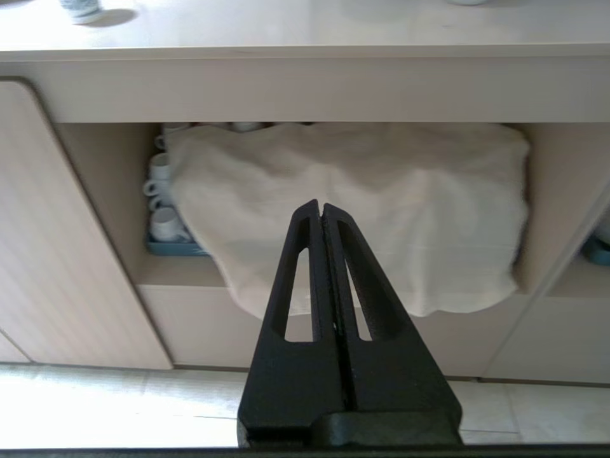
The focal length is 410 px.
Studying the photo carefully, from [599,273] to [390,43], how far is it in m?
0.712

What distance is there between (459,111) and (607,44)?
16.6 centimetres

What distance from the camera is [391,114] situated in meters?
0.560

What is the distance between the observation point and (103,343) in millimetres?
1025

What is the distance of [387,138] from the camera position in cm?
85.9

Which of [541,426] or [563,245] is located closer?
[563,245]

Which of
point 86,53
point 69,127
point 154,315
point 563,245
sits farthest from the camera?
point 154,315

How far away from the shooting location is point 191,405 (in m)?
1.084

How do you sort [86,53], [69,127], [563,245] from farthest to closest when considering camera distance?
[563,245]
[69,127]
[86,53]

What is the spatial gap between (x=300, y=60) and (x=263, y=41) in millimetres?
50

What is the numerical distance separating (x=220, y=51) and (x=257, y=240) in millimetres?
423

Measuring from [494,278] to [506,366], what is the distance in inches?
13.78

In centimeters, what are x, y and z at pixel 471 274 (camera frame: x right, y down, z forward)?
(33.1, 9.0, 84.0)

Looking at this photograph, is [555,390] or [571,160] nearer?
[571,160]

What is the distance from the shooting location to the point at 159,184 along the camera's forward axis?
879mm

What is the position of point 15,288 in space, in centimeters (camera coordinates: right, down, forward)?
(-63.1, 12.9, 86.4)

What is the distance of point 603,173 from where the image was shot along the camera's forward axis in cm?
63.5

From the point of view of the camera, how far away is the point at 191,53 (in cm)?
50.4

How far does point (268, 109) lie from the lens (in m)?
0.559

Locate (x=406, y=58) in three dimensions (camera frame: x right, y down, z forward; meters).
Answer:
(0.122, -0.205, 0.503)

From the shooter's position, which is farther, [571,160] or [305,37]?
[571,160]

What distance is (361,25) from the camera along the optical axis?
53.6cm

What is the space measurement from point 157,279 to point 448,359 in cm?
72.1
